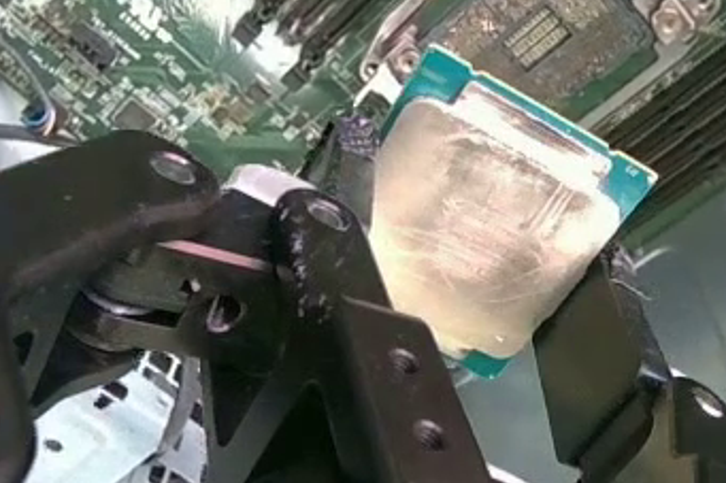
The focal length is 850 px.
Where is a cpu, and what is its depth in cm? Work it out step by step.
Pixel: (497, 228)
Endpoints: (375, 161), (578, 282)
Size in pixels = sqrt((578 - 375)^2 + (282 - 161)^2) = 236 px
Physical size: about 4.1 cm
Depth = focal length * physical size / size in pixels = 850 * 4.1 / 236 = 14.8 cm
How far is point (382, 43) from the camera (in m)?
0.276
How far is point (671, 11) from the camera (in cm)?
26.6
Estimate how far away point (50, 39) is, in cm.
27.9
